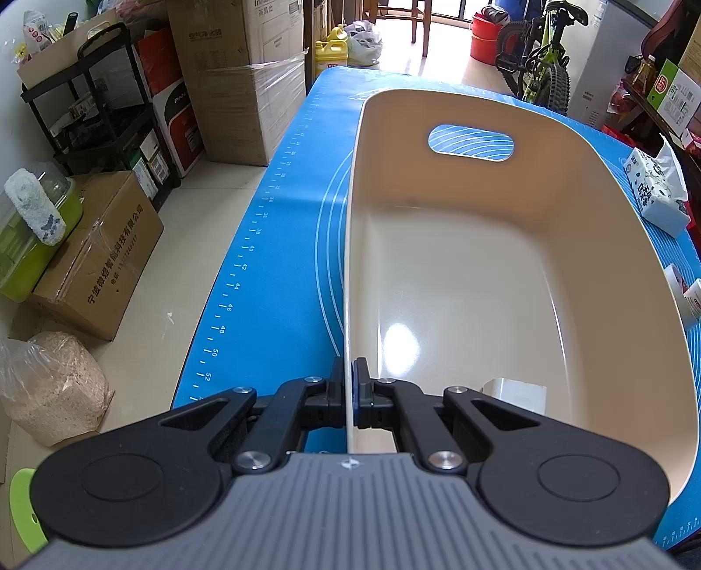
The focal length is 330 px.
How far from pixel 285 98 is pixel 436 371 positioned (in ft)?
3.361

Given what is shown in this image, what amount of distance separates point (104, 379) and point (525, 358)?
2.785ft

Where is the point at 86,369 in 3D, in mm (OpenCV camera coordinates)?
(-607, 189, 554)

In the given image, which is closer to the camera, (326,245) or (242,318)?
(242,318)

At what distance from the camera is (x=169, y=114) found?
0.787m

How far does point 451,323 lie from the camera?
0.246 metres

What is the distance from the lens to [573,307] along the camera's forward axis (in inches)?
9.36

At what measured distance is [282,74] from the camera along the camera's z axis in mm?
854

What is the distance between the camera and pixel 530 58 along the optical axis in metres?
0.748

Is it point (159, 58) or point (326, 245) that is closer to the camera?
point (326, 245)

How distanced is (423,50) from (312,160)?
1.791 metres

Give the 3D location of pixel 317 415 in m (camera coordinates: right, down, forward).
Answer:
(-0.010, 0.037, 0.091)

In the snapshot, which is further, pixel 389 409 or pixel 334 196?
pixel 334 196

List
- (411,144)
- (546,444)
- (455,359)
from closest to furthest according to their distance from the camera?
(546,444), (455,359), (411,144)

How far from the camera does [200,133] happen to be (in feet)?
3.151

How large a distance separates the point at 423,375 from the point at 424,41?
1.981 m

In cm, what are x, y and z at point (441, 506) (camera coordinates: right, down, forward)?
(1.6, 3.8, 4.6)

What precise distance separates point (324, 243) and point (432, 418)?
0.225 meters

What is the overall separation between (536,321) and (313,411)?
23.1 centimetres

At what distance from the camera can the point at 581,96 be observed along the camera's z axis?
3.346 ft

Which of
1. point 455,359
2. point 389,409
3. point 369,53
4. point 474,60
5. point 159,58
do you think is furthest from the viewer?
point 474,60

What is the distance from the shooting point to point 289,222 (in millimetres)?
295

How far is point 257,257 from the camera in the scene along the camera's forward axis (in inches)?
10.83
